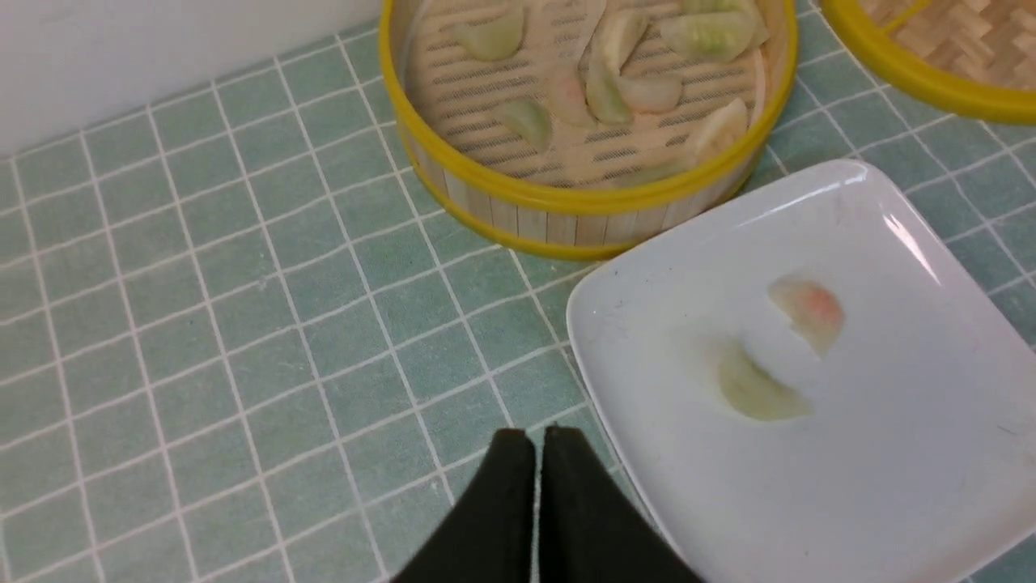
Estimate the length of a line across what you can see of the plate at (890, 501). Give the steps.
True span: about 24.3 cm
Edge pixels: (639, 493), (1000, 312)
Span in pixels = sqrt((1000 - 639)^2 + (493 - 312)^2) = 404 px
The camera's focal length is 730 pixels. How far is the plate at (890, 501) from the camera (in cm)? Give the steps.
Depth = focal length * true span / span in pixels = 730 * 24.3 / 404 = 43.9 cm
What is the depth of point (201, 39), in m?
0.501
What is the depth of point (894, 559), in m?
0.397
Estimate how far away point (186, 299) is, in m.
0.467
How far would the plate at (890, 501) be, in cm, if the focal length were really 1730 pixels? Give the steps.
Depth = focal length * true span / span in pixels = 1730 * 24.3 / 404 = 104.1 cm
